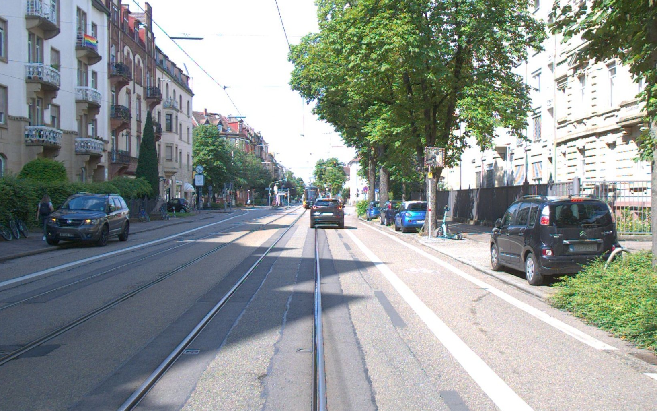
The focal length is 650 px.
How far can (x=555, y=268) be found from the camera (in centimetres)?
1173

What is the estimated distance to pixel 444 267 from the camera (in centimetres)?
1543

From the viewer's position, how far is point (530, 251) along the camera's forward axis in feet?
40.2

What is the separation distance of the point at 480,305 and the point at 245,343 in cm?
426

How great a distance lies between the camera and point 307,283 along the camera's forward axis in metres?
12.0

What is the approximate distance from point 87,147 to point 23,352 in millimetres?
44180

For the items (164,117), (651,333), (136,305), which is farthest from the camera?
(164,117)

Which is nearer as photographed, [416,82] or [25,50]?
[416,82]

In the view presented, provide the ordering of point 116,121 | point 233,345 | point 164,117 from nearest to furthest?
point 233,345 < point 116,121 < point 164,117

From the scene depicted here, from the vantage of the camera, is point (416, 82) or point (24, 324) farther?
point (416, 82)

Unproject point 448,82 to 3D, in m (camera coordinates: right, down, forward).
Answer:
(4.61, -4.47, 24.68)

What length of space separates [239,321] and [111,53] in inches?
2017

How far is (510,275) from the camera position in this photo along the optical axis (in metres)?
13.9

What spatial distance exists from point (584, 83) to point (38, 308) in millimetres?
33145

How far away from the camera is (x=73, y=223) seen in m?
21.5

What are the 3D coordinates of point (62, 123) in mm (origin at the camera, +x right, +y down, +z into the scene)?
(-18032, -5288, 44665)

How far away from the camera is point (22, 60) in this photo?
124 feet

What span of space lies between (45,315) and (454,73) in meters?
22.6

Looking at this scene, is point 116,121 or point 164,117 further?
point 164,117

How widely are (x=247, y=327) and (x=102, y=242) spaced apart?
15.7 meters

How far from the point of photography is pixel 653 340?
287 inches

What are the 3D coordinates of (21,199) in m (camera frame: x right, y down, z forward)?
(-11.38, -0.20, 24.51)

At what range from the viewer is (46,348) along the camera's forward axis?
702 centimetres
